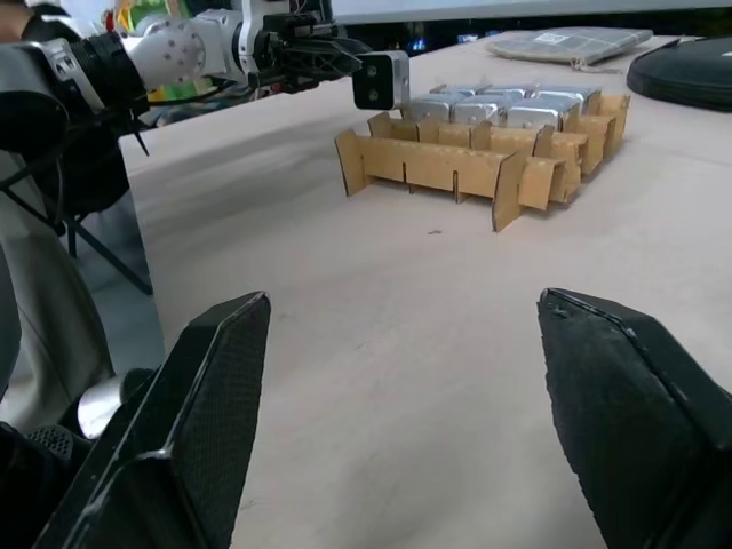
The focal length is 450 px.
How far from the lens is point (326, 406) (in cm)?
19.4

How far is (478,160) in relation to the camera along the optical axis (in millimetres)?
298

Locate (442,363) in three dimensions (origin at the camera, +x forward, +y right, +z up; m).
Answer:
(0.203, 0.037, -0.040)

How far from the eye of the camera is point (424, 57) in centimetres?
81.0

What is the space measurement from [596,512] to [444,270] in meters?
0.190

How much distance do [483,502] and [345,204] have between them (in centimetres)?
25.3

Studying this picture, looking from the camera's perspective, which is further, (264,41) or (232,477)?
(264,41)

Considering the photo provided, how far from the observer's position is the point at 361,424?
182mm

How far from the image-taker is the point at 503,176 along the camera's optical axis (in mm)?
276

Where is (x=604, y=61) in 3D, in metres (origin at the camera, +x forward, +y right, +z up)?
(0.603, 0.331, 0.287)

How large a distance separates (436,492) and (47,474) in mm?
279

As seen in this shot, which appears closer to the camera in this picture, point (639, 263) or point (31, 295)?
point (639, 263)

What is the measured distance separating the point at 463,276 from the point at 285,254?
12.3cm

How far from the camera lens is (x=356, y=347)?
222 millimetres

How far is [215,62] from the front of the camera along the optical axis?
1.332ft

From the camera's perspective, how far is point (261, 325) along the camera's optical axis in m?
0.095

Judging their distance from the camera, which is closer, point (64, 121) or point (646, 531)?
point (646, 531)

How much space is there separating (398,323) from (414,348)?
0.021 m

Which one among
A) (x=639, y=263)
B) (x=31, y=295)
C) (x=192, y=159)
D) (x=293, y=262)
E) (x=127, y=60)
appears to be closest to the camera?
(x=639, y=263)

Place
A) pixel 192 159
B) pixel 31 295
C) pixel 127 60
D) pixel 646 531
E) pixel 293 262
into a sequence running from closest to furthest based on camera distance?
pixel 646 531 → pixel 293 262 → pixel 127 60 → pixel 192 159 → pixel 31 295

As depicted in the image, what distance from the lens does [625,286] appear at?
223mm

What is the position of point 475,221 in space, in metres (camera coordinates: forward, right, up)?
(0.300, 0.077, 0.035)

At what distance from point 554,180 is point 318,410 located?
0.671 feet
